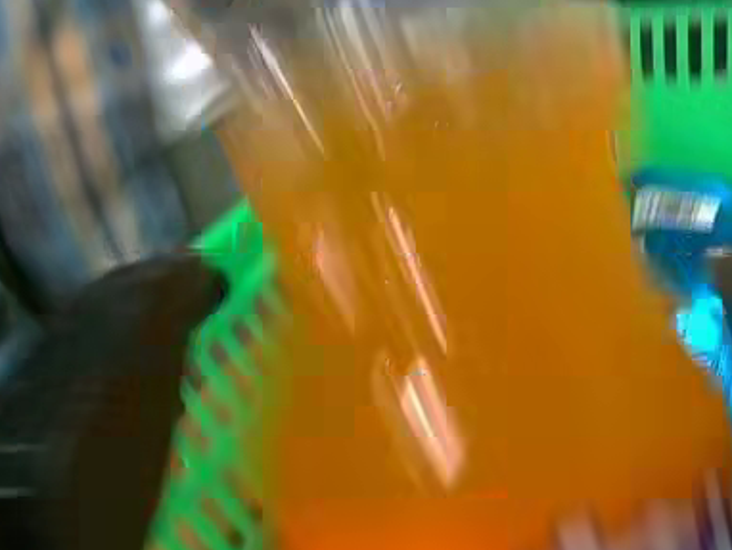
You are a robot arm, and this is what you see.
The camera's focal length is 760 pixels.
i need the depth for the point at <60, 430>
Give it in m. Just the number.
0.068
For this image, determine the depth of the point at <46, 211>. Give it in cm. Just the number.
44.4
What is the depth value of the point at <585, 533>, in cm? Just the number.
8.3
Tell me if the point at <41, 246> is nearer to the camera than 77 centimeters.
Yes
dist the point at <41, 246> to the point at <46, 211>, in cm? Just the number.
2.3
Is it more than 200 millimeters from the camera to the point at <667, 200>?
Yes
